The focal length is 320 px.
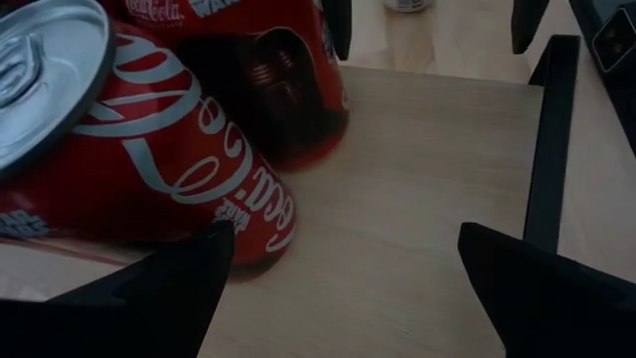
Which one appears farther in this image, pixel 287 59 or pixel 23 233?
pixel 287 59

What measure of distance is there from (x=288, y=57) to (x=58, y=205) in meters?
0.09

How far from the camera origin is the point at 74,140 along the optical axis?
0.218ft

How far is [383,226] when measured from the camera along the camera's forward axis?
166mm

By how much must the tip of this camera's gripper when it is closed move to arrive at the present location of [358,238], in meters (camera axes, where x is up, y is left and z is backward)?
(-0.010, -0.010, -0.057)

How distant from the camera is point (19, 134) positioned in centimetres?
6.7

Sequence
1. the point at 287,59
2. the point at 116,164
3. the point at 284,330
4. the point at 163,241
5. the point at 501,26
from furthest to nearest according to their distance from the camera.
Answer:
the point at 501,26 > the point at 284,330 > the point at 287,59 > the point at 163,241 > the point at 116,164

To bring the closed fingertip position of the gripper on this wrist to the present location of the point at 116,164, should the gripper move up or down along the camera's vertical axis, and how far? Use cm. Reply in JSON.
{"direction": "up", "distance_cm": 2.3}

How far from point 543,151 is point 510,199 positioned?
3.4 cm

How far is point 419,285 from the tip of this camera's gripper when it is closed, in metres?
0.06

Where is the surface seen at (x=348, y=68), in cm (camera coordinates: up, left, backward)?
(7.6, -1.9, -21.4)

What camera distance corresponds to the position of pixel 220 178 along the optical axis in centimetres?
9.9

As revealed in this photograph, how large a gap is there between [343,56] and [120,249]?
116 mm

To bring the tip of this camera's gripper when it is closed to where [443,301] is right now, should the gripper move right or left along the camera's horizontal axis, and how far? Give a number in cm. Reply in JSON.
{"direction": "right", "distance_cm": 4.6}

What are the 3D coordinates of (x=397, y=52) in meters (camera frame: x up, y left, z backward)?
(0.158, -0.095, -0.390)

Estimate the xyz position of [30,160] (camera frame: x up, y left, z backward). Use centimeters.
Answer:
(0.4, 5.8, -6.4)

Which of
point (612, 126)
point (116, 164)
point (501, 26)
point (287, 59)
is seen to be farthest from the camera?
point (501, 26)

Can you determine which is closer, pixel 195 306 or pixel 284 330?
pixel 195 306

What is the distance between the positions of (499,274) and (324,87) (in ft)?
0.34

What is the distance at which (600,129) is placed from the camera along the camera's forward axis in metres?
0.30

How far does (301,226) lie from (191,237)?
0.09 metres

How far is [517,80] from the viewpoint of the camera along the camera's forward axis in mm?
339

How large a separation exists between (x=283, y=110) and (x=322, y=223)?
0.06 meters

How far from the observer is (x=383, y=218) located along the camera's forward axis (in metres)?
0.17

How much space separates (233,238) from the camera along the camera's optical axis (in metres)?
0.11

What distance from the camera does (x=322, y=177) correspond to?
185mm
